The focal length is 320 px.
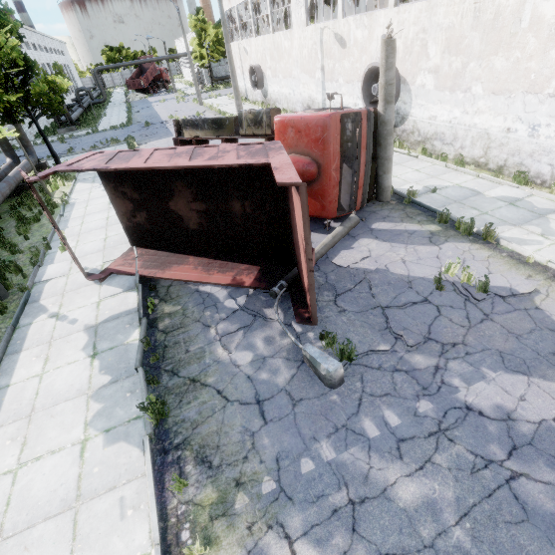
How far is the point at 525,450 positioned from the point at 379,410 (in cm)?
191

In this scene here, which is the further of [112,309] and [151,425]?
[112,309]

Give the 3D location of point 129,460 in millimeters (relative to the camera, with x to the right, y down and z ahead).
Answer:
(-2295, 2828, 4990)

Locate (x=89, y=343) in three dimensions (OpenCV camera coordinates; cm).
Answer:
(-424, 147, 720)

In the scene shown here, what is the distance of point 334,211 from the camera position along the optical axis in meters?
9.29

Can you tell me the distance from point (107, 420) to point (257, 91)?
3234 cm

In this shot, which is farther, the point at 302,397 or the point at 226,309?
the point at 226,309

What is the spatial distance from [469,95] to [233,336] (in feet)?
39.4

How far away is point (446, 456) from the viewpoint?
4463 millimetres

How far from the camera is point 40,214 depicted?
560 inches

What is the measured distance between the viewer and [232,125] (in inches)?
476

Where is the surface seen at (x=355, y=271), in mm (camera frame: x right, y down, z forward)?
(1923, -157, 7894)

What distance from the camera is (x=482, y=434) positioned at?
462cm

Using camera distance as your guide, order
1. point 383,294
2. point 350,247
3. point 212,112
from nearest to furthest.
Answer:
point 383,294, point 350,247, point 212,112

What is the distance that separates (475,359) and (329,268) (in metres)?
3.77

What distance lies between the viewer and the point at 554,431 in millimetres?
4533

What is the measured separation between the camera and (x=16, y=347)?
7417mm

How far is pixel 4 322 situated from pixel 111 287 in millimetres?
2665

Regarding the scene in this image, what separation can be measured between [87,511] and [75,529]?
0.21 m

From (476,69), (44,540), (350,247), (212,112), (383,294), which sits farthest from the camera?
(212,112)

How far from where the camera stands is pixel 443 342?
5971 mm

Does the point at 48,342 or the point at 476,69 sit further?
the point at 476,69

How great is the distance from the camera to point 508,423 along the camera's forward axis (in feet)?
15.4
